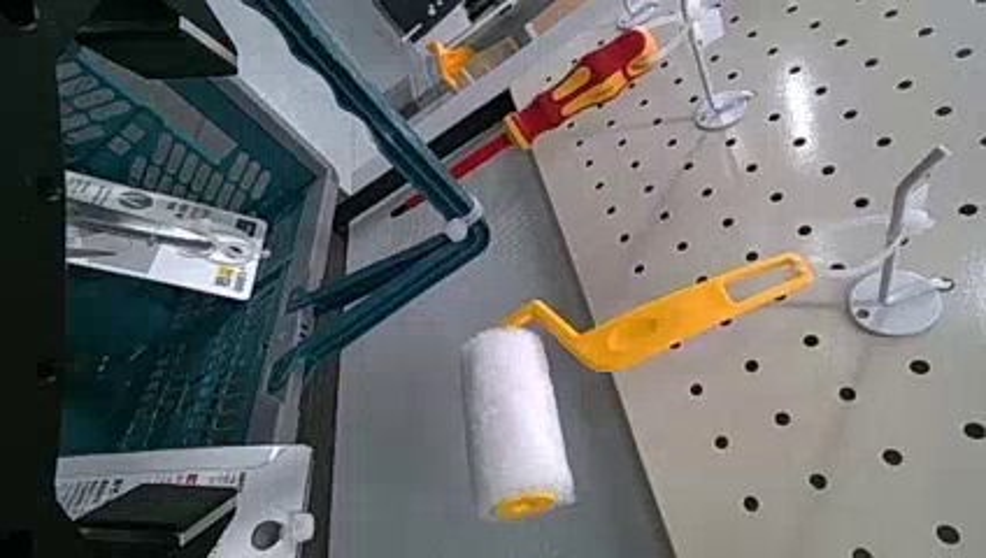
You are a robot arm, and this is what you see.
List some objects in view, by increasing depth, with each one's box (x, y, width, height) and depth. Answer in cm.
1. white product package: [56, 444, 258, 114]; 19.1 cm
2. yellow white paint roller: [463, 253, 351, 268]; 19.7 cm
3. white metal pegboard hook: [849, 146, 104, 191]; 22.5 cm
4. white product package: [65, 172, 202, 128]; 28.6 cm
5. red yellow screwdriver: [391, 28, 267, 188]; 29.7 cm
6. white metal pegboard hook: [681, 0, 72, 130]; 34.1 cm

